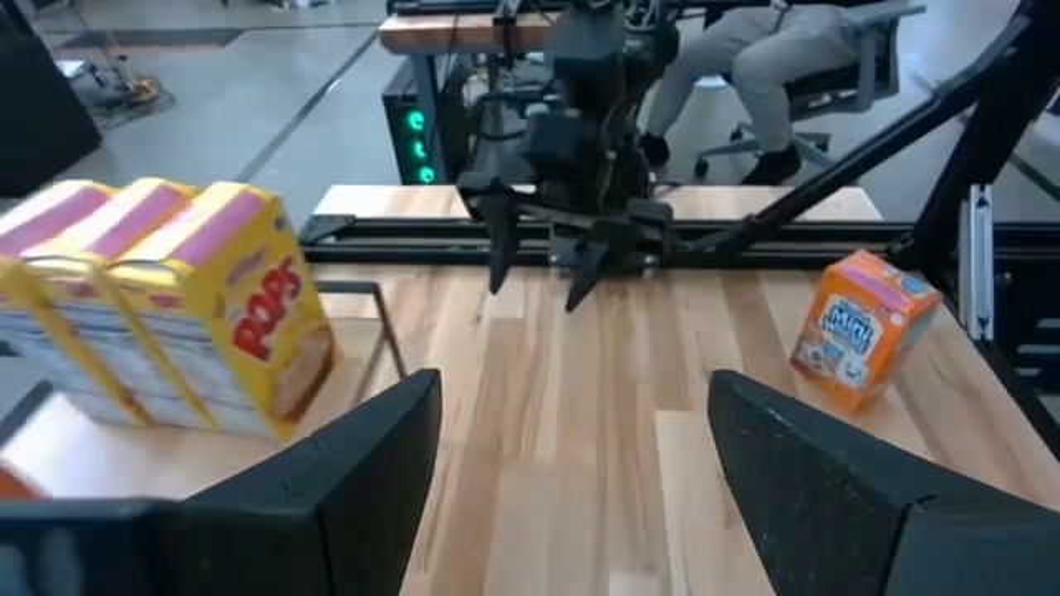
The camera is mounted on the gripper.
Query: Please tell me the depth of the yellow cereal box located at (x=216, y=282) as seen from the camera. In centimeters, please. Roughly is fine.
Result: about 24 cm
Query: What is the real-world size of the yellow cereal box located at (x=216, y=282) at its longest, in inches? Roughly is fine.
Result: about 5 in
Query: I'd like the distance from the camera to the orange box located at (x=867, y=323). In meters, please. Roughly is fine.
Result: about 0.43 m
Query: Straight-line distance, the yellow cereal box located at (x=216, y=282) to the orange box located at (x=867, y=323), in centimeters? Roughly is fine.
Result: about 45 cm
